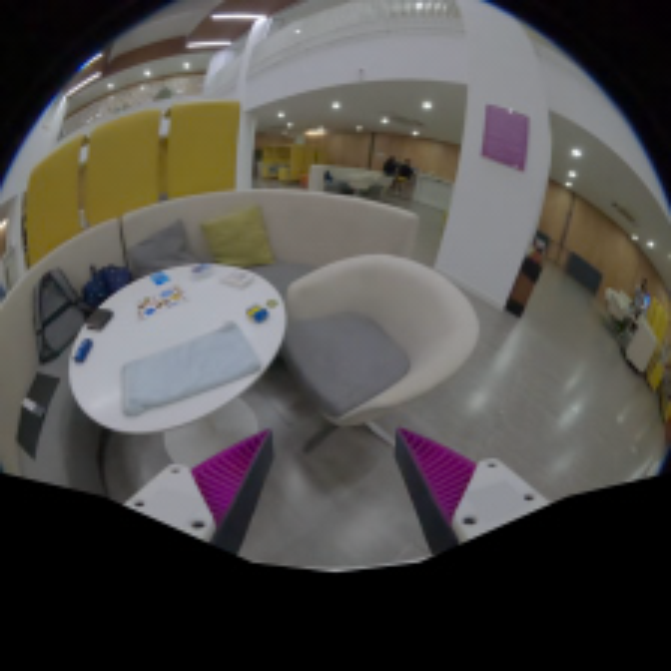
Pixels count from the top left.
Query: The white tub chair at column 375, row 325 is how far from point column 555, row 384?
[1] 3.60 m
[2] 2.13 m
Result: [2]
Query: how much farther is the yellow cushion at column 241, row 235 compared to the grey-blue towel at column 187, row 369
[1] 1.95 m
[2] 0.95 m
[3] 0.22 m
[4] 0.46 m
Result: [2]
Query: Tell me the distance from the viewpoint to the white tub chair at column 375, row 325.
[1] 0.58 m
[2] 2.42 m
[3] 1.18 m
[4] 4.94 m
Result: [3]
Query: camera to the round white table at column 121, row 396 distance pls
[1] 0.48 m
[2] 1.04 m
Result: [1]
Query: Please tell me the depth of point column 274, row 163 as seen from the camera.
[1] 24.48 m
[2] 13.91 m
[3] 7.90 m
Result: [3]
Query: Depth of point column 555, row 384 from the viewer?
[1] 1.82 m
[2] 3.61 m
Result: [1]
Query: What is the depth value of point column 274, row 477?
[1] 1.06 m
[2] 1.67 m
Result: [1]
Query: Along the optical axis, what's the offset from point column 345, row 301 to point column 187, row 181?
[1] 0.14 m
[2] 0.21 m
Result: [2]
